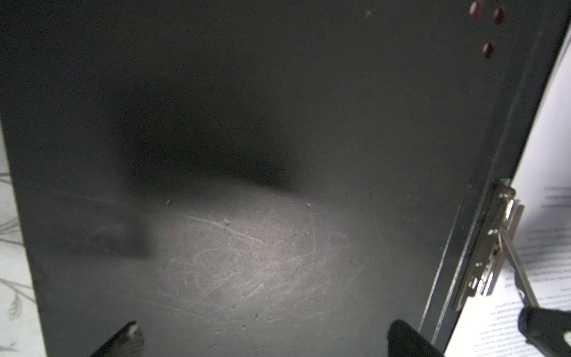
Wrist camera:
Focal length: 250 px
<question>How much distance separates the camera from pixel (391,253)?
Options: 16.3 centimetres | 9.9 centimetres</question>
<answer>16.3 centimetres</answer>
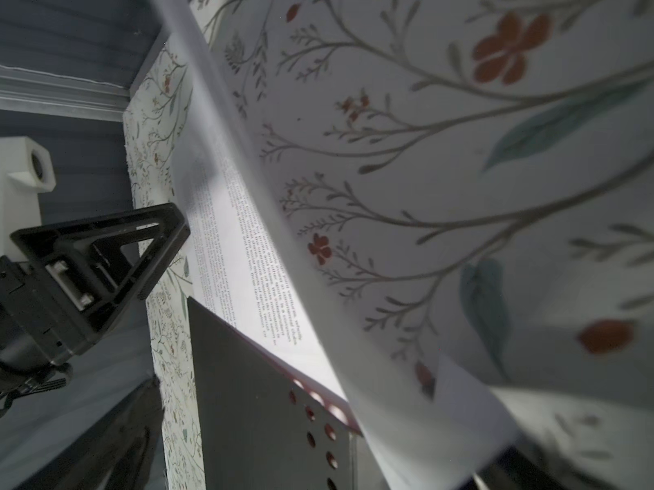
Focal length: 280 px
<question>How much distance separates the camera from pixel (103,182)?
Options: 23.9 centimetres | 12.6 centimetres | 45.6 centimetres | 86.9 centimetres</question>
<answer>45.6 centimetres</answer>
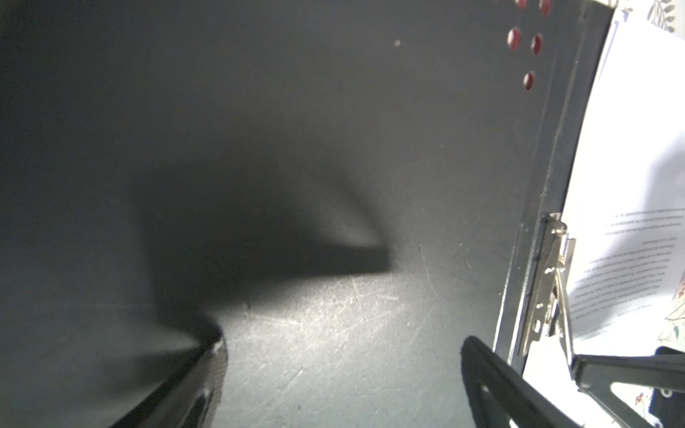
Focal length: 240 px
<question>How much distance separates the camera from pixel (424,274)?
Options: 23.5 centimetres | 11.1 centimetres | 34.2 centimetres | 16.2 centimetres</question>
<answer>11.1 centimetres</answer>
